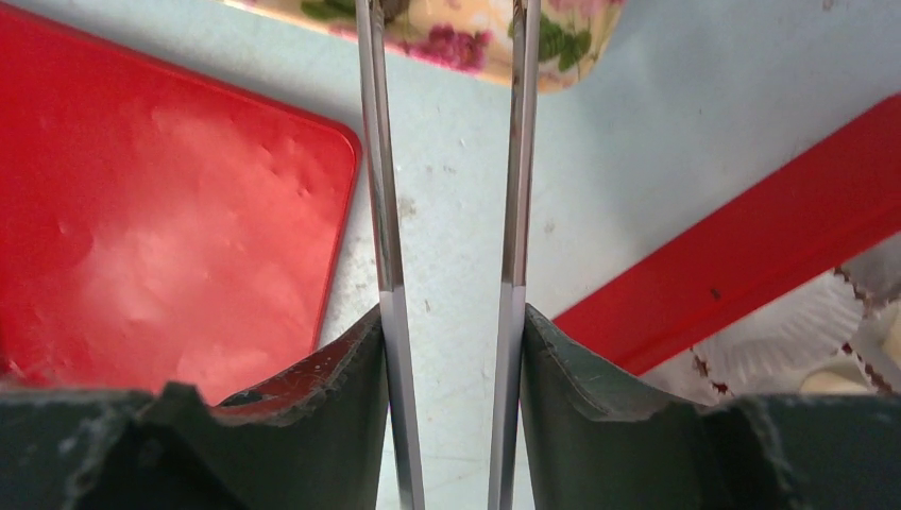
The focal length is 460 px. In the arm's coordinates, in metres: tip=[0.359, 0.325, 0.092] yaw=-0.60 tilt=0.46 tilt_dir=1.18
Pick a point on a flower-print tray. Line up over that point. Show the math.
Flower-print tray: at (448, 32)
Where the gripper would land: (471, 221)
Offset right in the image ≈ -0.009 m
Offset up in the image ≈ 0.084 m
Image right, in the arm's axes = (cos(yaw), sin(yaw)) = (cos(-0.60), sin(-0.60)) = (0.825, -0.565)
Image up, in the arm's axes = (-sin(yaw), cos(yaw)) = (0.565, 0.825)
Move = offset right · image right + offset up · image up = -0.009 · (0.825, -0.565) + 0.084 · (0.565, 0.825) = (0.040, 0.074) m
Target = tip + move = (0.359, 0.325) + (0.040, 0.074) = (0.399, 0.399) m
Length of the move = √(0.040² + 0.074²) = 0.084 m
Lined up before the move (within 0.02 m)? 0.084 ≥ 0.02, so no
